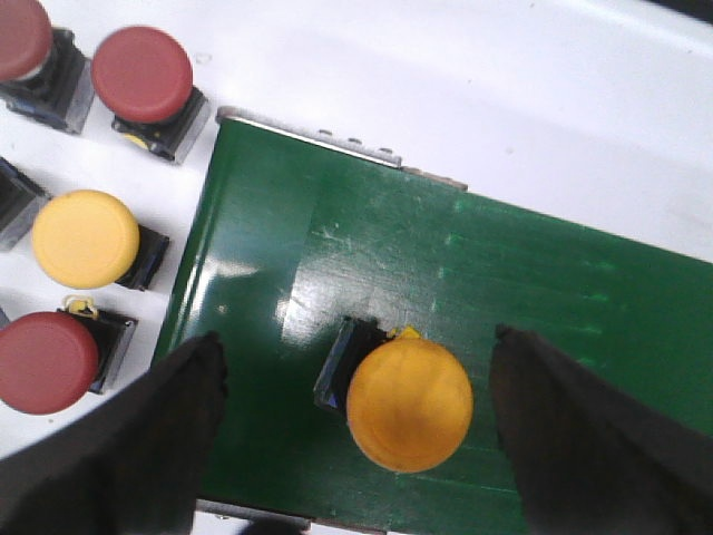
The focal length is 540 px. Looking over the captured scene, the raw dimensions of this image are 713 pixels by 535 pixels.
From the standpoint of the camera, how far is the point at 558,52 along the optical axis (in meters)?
0.339

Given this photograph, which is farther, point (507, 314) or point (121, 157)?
point (121, 157)

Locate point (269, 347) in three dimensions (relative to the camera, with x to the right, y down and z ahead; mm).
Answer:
(-37, 43, 227)

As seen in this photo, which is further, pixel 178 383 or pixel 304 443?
pixel 304 443

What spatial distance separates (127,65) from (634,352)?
0.254 metres

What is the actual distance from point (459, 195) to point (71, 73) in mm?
188

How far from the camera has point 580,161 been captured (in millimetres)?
336

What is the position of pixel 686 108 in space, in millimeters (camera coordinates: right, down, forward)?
(211, -86, 352)

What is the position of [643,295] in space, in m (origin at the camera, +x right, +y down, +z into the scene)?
(0.134, 0.025, 0.259)

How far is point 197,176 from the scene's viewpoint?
0.295m

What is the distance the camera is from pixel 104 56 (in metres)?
0.218

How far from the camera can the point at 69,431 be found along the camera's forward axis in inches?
3.01

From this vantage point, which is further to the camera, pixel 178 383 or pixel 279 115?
pixel 279 115

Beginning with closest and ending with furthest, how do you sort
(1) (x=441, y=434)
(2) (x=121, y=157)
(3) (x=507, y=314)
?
(1) (x=441, y=434)
(3) (x=507, y=314)
(2) (x=121, y=157)

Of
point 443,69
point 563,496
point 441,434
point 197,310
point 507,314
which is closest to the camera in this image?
point 563,496

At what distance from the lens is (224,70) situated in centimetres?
30.2

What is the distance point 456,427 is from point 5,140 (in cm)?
26.1

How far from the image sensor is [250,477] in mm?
221

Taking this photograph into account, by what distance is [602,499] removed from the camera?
0.079 meters

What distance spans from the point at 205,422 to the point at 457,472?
0.159 meters

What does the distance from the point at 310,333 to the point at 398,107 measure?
153 mm

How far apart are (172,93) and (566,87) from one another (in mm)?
237

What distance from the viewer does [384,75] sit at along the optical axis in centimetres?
31.9
